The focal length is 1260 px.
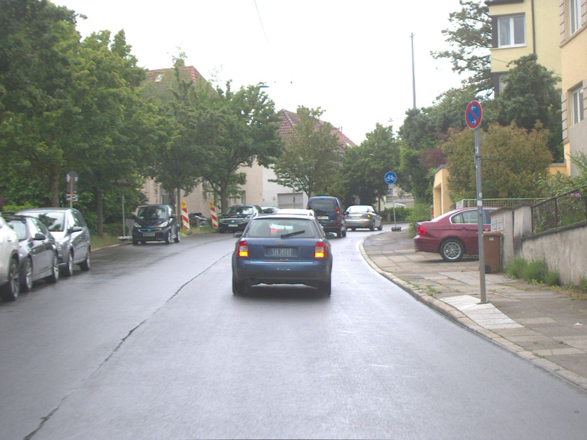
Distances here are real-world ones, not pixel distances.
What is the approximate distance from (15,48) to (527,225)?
11.0 metres

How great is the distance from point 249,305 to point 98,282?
295 inches

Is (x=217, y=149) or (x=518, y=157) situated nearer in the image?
(x=518, y=157)

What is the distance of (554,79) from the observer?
52.4 metres

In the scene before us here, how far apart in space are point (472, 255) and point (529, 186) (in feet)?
12.4

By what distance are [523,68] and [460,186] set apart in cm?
2858

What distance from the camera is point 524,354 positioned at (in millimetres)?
13499

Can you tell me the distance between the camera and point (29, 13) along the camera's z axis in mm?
22806

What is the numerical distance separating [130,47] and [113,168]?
193 inches

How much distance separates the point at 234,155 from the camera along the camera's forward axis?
6957cm

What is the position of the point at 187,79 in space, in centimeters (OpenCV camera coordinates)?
(-547, -720, 6485)

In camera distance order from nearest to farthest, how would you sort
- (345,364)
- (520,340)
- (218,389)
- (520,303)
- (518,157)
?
(218,389) < (345,364) < (520,340) < (520,303) < (518,157)

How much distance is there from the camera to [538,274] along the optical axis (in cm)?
2324

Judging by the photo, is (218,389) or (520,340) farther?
(520,340)

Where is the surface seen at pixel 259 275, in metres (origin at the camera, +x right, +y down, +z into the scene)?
(-0.55, 0.91, 20.80)

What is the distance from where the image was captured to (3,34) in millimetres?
22610

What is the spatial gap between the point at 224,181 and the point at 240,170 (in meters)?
1.42

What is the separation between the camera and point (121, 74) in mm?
42602

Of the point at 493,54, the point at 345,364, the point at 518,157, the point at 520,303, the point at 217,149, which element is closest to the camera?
the point at 345,364

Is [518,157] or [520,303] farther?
[518,157]

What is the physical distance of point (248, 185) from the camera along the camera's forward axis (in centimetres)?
7759

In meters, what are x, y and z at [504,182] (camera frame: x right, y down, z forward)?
(6.05, -1.07, 36.16)

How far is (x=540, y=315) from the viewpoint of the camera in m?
17.1
